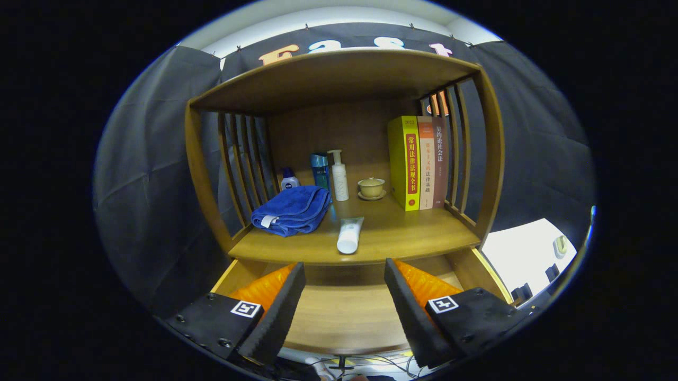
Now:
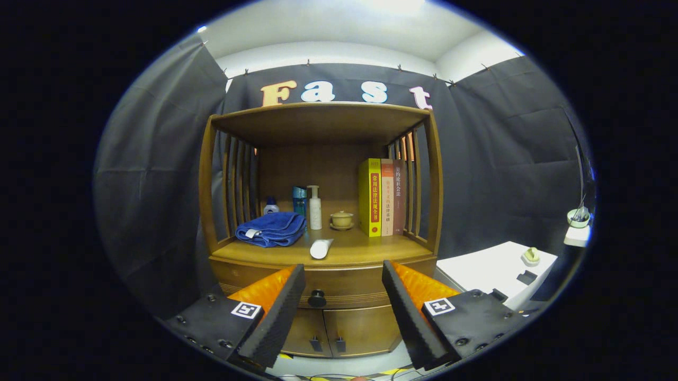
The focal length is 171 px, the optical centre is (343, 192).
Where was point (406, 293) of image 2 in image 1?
on the gripper
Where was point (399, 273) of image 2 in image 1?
on the gripper
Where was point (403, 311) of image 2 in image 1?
on the gripper
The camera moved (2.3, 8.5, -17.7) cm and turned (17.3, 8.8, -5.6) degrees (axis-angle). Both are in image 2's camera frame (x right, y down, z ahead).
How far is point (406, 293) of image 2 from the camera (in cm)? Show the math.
Same point in image 1: it moves with the camera, so can't triangulate
Estimated depth ≈ 8.3 cm
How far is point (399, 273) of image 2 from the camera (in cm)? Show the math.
Same point in image 1: it moves with the camera, so can't triangulate
Estimated depth ≈ 11.4 cm
